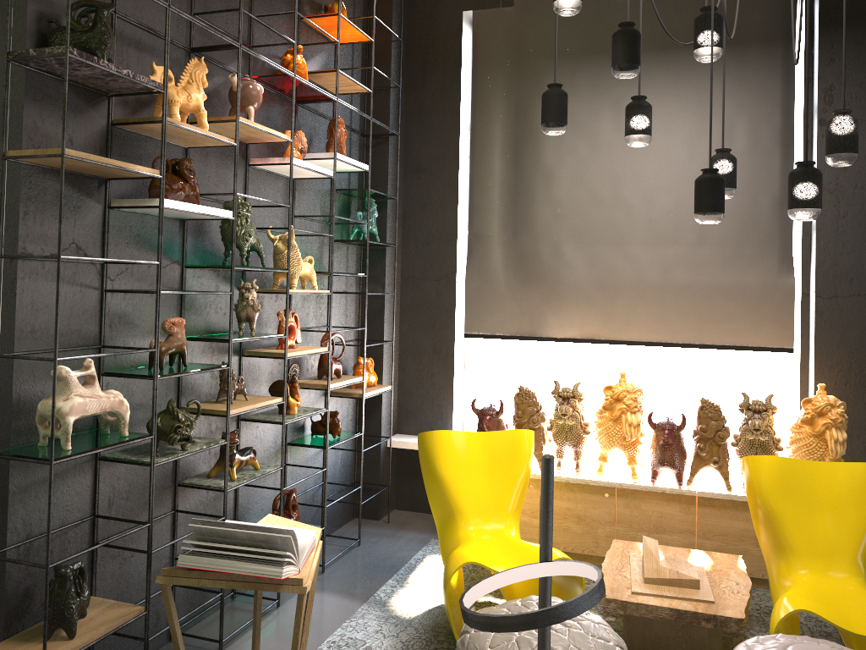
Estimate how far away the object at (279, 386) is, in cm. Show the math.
Edges: (292, 364), (294, 414)
Real span ≈ 27.4 cm
Span in pixels = √((294 − 292)² + (414 − 364)²) = 50 px
Focal length ≈ 750 px
Distance = focal length × real span ÷ span in pixels = 750 × 27.4 ÷ 50 = 411.0 cm
